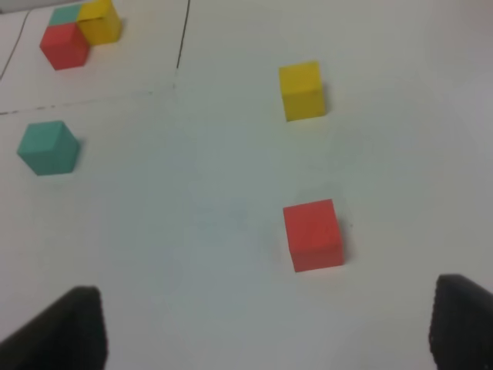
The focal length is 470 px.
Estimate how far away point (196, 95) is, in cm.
53.6
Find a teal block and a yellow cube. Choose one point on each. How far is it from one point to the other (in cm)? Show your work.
Teal block: at (65, 15), depth: about 61.2 cm
Yellow cube: at (302, 88), depth: about 45.6 cm
Gap across the image: about 31.4 cm
Depth gap = 61.2 - 45.6 = 15.6 cm
Distance = sqrt(gap across the image^2 + depth gap^2) = sqrt(31.4^2 + 15.6^2) = 35.1 cm
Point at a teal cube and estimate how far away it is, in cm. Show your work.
Position in the image: (48, 146)
Opposite edges: (45, 122), (51, 174)
Size in the image = sqrt((51 - 45)^2 + (174 - 122)^2) = 52 px
True size: about 5.3 cm
Distance = focal length * true size / size in the image = 470 * 5.3 / 52 = 47.9 cm
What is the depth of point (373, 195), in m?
0.42
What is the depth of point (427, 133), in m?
0.45
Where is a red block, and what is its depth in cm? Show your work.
Position in the image: (312, 227)
Opposite edges: (308, 203), (319, 267)
Size in the image = sqrt((319 - 308)^2 + (267 - 203)^2) = 65 px
True size: about 5.2 cm
Distance = focal length * true size / size in the image = 470 * 5.2 / 65 = 37.6 cm
